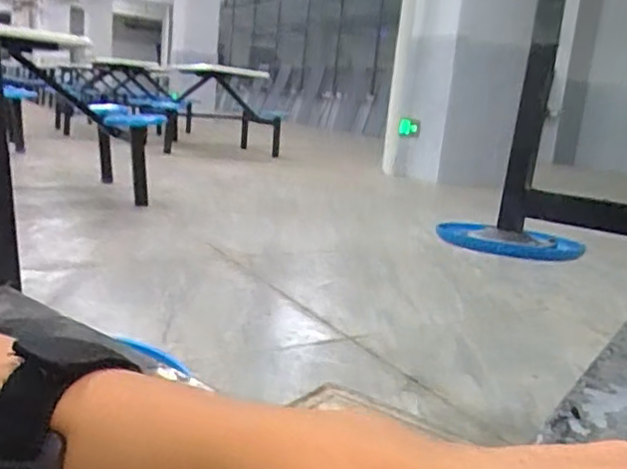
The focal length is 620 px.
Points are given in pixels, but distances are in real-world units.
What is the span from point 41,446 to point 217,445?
0.176 feet

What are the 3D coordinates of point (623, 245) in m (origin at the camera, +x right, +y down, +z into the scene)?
(1.172, 0.043, 2.339)

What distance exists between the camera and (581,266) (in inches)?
93.13

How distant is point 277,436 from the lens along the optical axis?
0.172 m

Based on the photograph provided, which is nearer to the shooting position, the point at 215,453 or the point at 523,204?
the point at 215,453

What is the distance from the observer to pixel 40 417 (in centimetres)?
18.7

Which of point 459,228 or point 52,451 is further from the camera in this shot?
point 459,228

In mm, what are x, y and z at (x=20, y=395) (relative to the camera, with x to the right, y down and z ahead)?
(-89, 49, 189)

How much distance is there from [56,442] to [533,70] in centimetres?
124.1

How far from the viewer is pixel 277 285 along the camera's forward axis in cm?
215.2

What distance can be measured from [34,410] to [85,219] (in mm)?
2795

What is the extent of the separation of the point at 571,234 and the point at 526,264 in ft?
3.999

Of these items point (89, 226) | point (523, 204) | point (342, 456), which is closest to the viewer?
point (342, 456)

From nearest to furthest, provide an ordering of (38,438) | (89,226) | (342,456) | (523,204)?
(342,456), (38,438), (523,204), (89,226)

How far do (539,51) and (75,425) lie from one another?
121.0cm

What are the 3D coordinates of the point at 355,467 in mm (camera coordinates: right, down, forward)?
(11, 61, 162)

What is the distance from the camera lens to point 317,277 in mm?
2142

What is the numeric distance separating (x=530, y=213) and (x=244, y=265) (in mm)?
1209

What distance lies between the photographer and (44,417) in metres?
0.187

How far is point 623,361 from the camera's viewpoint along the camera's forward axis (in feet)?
1.445

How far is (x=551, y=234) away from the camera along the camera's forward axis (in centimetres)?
129.2

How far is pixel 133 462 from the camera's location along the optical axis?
0.594 feet

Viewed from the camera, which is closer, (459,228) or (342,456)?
(342,456)
